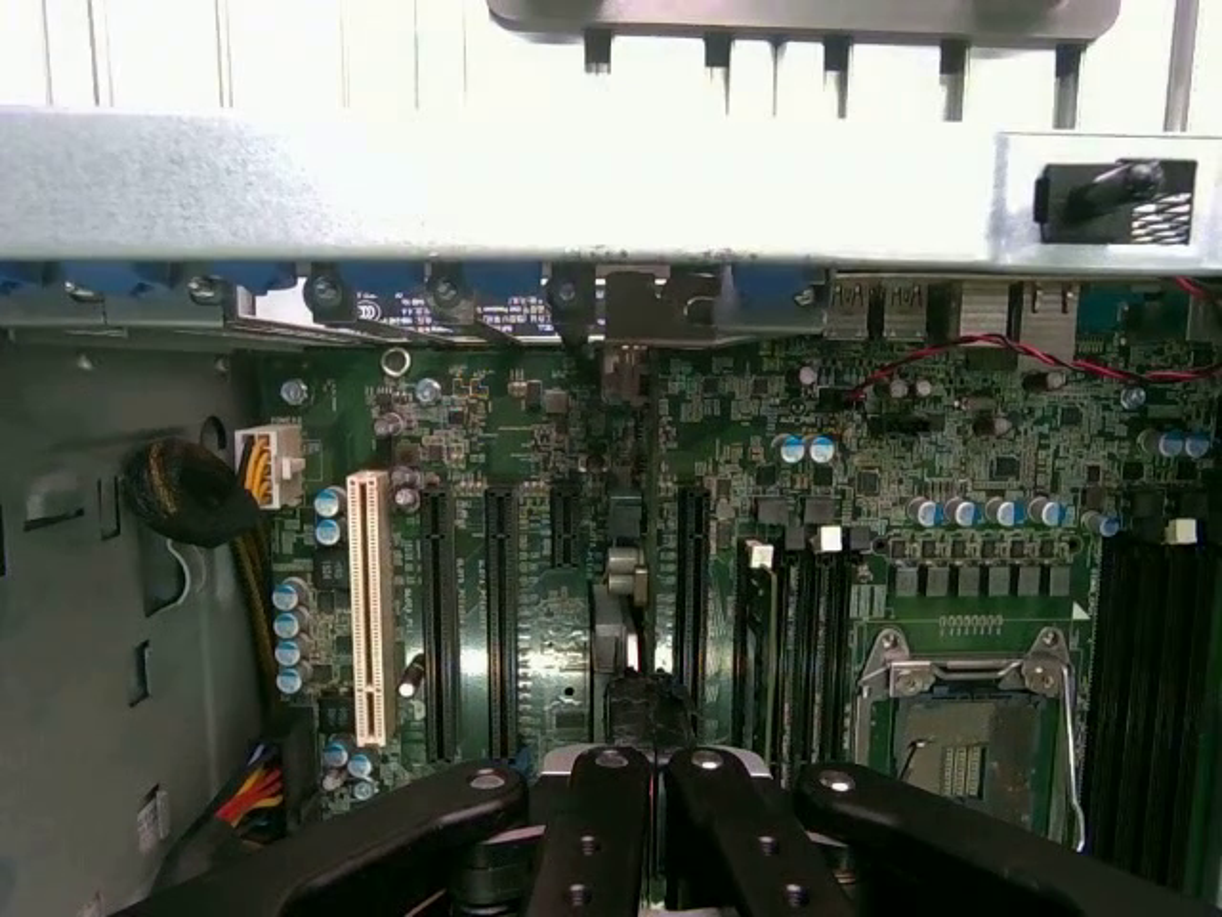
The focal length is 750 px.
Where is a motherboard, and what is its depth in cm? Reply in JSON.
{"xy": [842, 535], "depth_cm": 23.4}
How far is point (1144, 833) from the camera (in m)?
0.26
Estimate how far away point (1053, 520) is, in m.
0.24
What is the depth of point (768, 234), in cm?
8.7
